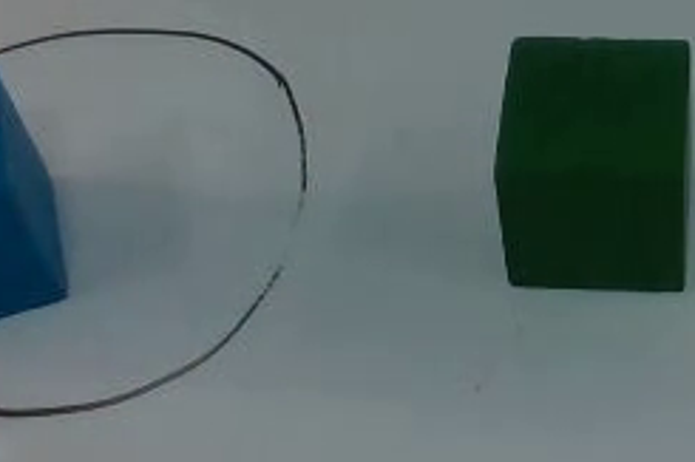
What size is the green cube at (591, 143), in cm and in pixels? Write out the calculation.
True size ≈ 6.6 cm
Opposite edges: (589, 287), (594, 40)
Size in pixels = sqrt((594 - 589)^2 + (287 - 40)^2) = 247 px
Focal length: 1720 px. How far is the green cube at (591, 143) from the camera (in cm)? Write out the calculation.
Distance = focal length * true size / size in pixels = 1720 * 6.6 / 247 = 46.0 cm
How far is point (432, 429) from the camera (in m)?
0.445
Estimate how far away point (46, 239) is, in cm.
47.0
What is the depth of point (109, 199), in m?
0.505
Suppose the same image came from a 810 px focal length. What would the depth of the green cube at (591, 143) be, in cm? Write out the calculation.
Distance = focal length * true size / size in pixels = 810 * 6.6 / 247 = 21.6 cm
